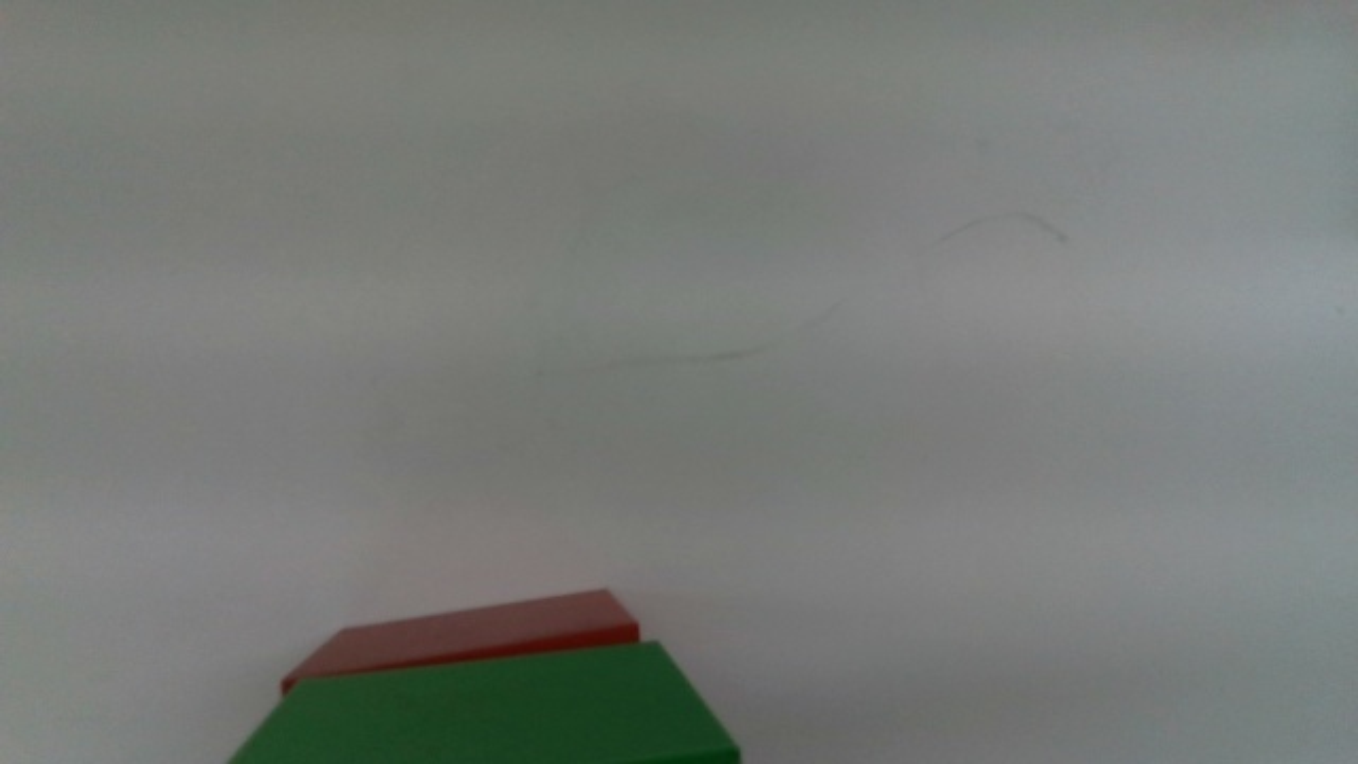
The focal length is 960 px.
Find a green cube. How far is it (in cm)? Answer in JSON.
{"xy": [499, 712], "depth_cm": 13.0}
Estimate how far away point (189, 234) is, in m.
0.18
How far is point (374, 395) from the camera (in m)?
0.18
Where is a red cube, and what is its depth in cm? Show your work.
Location: (469, 635)
Edges: (305, 661), (628, 613)
Apparent size = sqrt((628 - 305)^2 + (661 - 613)^2) = 327 px
Physical size: about 5.5 cm
Depth = focal length * physical size / apparent size = 960 * 5.5 / 327 = 16.1 cm
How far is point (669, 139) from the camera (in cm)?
17.4
